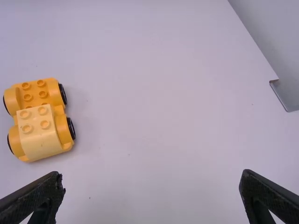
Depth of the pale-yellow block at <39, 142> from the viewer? 7in from the camera.
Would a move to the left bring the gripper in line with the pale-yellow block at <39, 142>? yes
